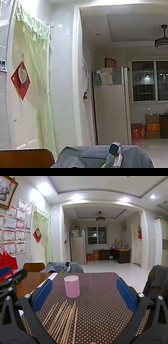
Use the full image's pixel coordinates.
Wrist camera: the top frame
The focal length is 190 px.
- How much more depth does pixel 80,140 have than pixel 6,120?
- Around 93 centimeters.
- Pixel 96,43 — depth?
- Around 454 centimeters.
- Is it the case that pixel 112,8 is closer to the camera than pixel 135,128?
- Yes.
